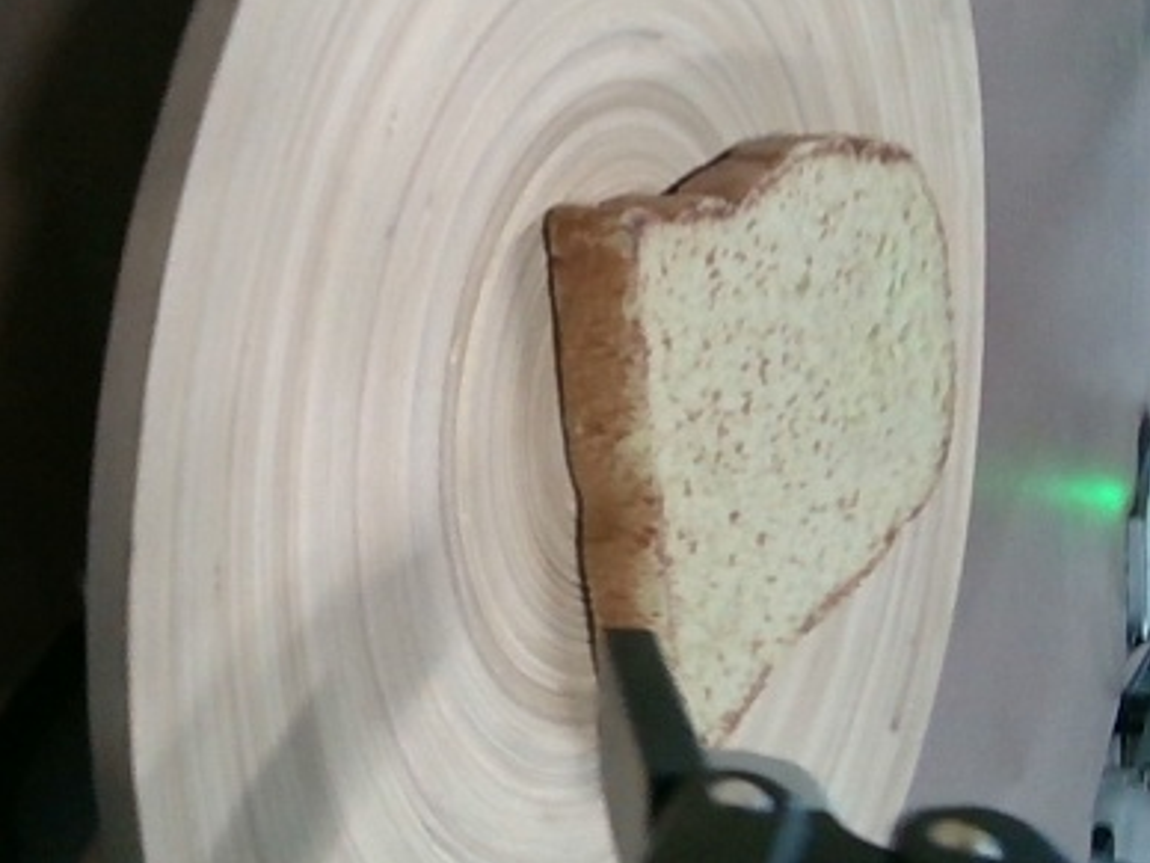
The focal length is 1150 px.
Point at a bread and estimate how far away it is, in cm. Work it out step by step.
Pixel: (789, 375)
Edges: (737, 145), (785, 659)
Apparent size = √((785 − 737)² + (659 − 145)²) = 516 px
Real size ≈ 11.6 cm
Depth = focal length × real size / apparent size = 1150 × 11.6 / 516 = 25.9 cm
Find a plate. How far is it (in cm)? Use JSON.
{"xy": [360, 455], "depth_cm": 16.8}
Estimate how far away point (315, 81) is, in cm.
13.8
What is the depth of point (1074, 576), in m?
0.816
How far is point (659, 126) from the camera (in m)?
0.244
